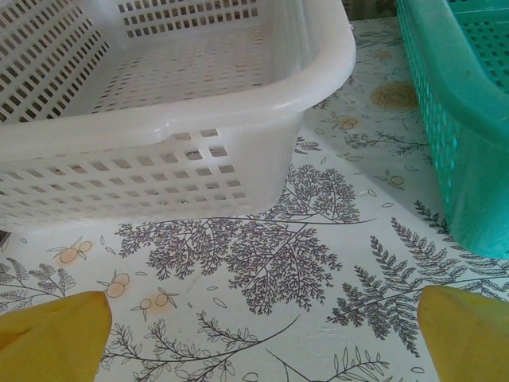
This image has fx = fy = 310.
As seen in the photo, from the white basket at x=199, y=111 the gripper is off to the right.
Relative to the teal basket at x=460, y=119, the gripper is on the left.
